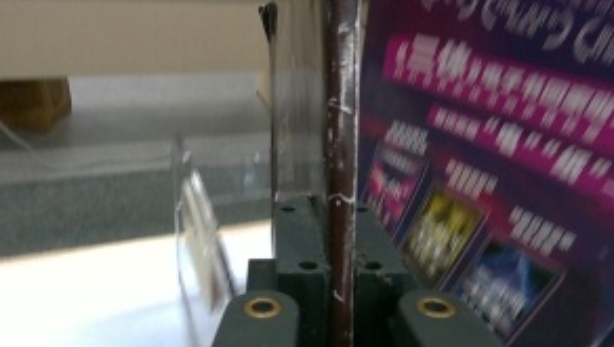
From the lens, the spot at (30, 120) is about 1.691 m away.
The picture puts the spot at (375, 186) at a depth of 0.315 m.
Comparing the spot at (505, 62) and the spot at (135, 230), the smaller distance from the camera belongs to the spot at (505, 62).
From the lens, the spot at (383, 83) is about 0.285 m away.
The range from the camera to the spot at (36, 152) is 1.596 m.
